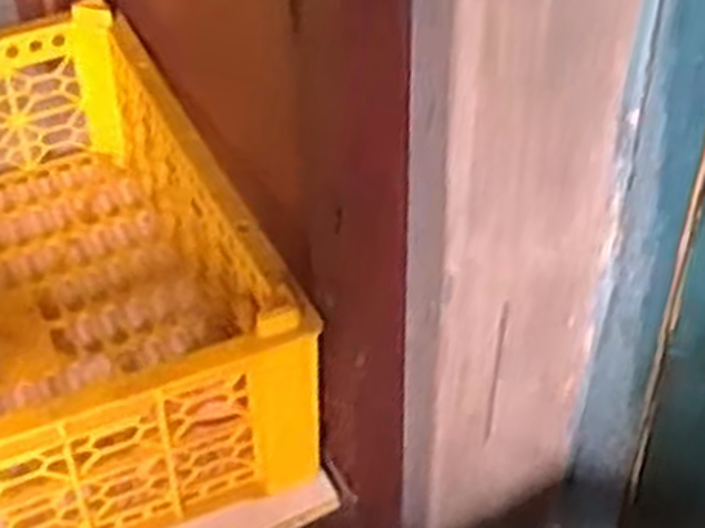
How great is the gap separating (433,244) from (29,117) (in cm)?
30.3

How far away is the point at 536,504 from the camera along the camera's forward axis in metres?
0.70

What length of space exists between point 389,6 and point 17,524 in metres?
0.28

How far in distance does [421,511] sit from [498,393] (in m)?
0.08

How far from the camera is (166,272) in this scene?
64.5 centimetres

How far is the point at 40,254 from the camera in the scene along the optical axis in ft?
2.18

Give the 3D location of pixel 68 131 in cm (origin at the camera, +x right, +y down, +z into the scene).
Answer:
(-17.6, -8.2, 71.1)

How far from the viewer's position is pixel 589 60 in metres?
0.48

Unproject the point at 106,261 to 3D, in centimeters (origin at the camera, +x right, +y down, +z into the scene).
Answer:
(-14.1, -0.1, 65.6)

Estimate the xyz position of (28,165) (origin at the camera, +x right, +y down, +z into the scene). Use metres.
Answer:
(-0.200, -0.061, 0.707)

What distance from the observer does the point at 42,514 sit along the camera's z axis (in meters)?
0.50

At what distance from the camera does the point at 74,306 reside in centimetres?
62.7

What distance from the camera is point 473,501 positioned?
0.64m

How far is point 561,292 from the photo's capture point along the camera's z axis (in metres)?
0.57

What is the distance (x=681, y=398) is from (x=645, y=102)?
5.87 inches

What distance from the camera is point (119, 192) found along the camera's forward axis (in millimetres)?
702

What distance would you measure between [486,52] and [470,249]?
102 millimetres
